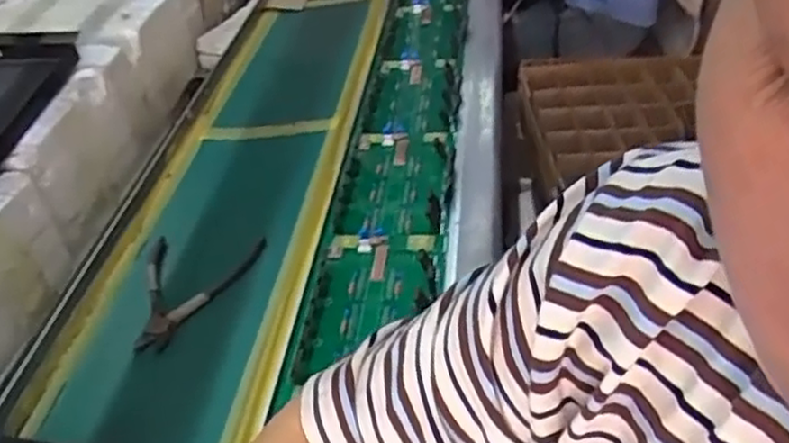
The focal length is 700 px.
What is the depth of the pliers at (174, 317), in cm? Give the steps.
Edge pixels: (139, 353), (263, 237)
Physical size across the view: about 15.4 cm
Size in the image = sqrt((263 - 139)^2 + (353 - 237)^2) = 170 px
Depth = focal length * physical size / size in the image = 700 * 15.4 / 170 = 63.4 cm
